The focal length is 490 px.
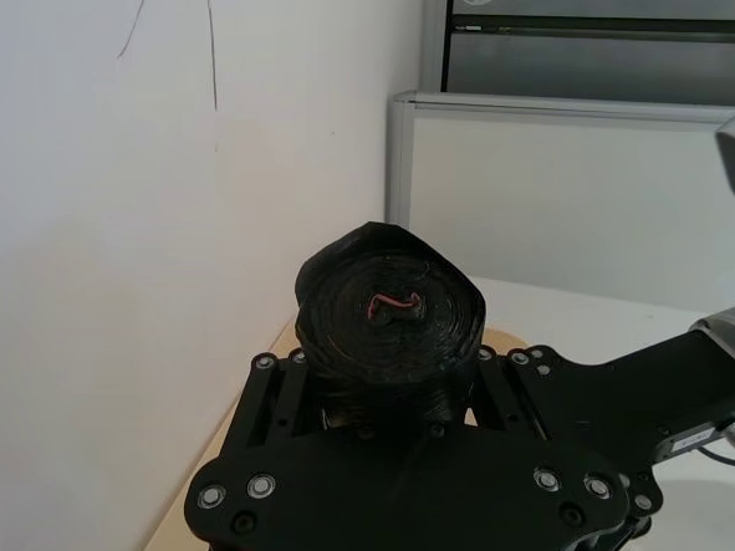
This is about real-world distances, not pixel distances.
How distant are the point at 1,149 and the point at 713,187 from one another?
0.789m

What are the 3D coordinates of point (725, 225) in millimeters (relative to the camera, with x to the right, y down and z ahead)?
(511, -71, 685)

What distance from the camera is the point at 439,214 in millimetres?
763

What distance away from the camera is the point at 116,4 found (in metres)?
0.212

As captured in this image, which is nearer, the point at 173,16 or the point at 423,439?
the point at 423,439

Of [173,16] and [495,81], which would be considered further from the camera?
[495,81]

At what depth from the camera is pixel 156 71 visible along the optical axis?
0.245 m

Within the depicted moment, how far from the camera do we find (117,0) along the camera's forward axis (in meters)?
0.213

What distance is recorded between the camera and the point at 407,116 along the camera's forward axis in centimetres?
69.5

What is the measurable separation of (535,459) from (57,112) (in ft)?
0.706

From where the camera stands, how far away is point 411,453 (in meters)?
0.124

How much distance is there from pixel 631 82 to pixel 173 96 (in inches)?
37.39

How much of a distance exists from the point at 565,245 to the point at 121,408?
654 millimetres

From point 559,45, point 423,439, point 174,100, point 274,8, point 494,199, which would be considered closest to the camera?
point 423,439

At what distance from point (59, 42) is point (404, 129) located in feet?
1.835

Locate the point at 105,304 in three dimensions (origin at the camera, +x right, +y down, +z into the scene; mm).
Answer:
(-133, 15, 249)

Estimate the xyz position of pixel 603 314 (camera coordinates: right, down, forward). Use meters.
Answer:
(0.342, 0.056, 0.702)

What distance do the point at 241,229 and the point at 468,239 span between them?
0.477 metres

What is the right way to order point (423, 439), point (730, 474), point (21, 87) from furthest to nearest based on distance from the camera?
point (730, 474) > point (21, 87) > point (423, 439)

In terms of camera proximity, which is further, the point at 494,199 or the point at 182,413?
the point at 494,199

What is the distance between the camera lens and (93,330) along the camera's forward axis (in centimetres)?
24.5

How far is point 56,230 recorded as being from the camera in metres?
0.212

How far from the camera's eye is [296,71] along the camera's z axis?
396 mm
